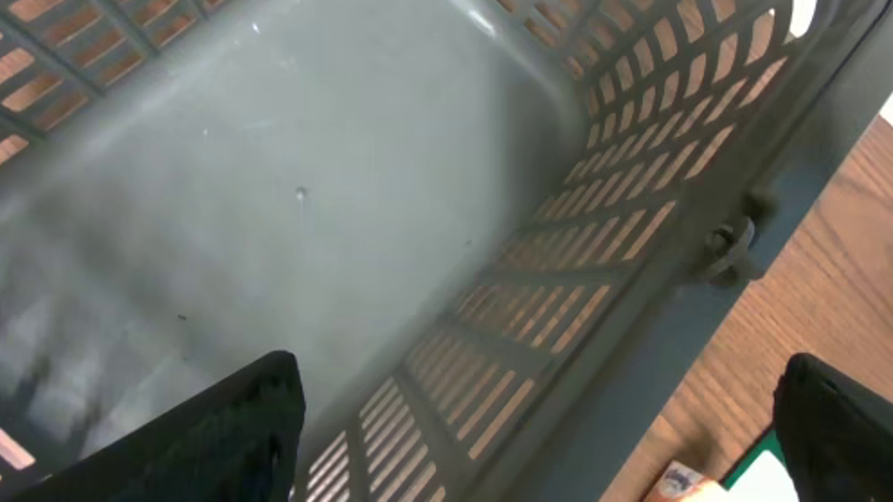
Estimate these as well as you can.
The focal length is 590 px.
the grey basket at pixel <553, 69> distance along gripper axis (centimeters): 33.8
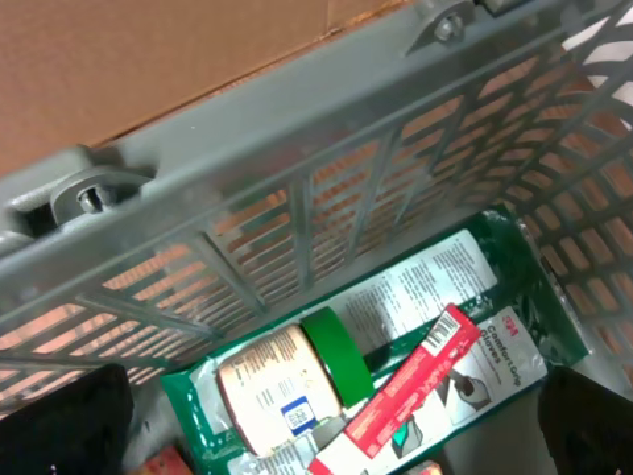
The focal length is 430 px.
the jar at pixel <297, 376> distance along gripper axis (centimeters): 12.1
